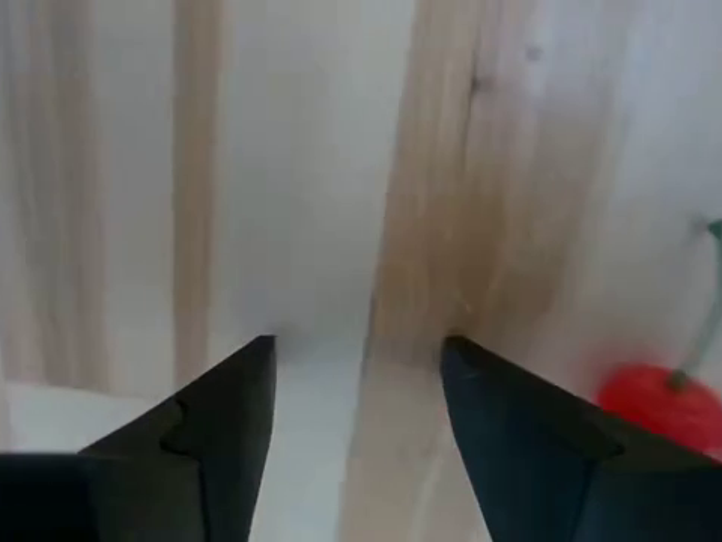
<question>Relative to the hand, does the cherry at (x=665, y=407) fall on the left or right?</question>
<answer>right</answer>
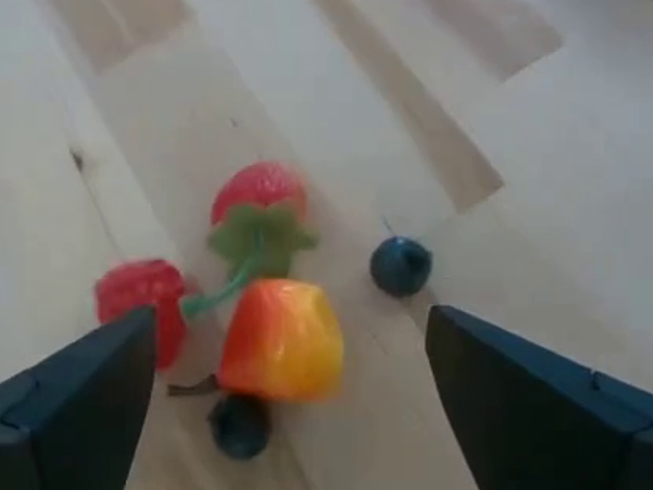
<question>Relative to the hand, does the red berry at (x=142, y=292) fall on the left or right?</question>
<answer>left</answer>
